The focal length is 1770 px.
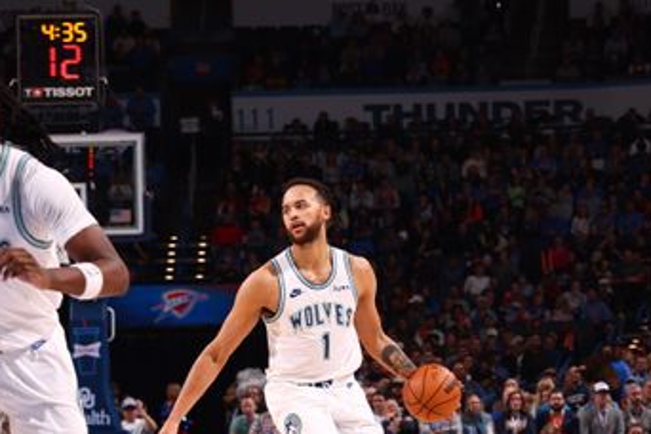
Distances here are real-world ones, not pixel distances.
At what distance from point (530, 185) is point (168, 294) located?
23.1ft

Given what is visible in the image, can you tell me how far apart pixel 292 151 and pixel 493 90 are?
3533mm

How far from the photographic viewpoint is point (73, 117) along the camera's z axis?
16.0m

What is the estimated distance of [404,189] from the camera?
27.6 m

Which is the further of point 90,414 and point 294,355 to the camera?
point 90,414

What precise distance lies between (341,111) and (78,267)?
24.2 meters

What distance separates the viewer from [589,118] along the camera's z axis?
2903cm

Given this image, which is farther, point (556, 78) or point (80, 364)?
point (556, 78)

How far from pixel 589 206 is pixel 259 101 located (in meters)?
5.95

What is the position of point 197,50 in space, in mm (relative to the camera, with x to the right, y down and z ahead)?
(-2226, -2879, 30869)

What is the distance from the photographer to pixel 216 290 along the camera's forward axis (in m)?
23.1

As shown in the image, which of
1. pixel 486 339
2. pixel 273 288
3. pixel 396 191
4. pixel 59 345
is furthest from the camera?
pixel 396 191

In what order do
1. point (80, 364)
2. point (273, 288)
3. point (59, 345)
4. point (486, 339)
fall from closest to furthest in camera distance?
point (59, 345), point (273, 288), point (80, 364), point (486, 339)

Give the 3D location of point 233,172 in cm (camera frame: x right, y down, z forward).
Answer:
(-146, -70, 2800)

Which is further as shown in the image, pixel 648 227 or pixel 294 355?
pixel 648 227

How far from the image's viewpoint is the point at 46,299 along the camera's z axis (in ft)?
19.6

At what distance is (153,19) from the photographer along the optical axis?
32062 millimetres

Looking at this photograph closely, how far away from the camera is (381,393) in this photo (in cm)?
1984

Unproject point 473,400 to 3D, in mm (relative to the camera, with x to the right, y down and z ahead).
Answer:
(1597, 1987, 19092)

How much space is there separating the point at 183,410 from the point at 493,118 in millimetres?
21623

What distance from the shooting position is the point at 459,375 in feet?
66.0

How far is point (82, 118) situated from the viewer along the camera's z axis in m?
16.1

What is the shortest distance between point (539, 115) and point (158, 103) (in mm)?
6281
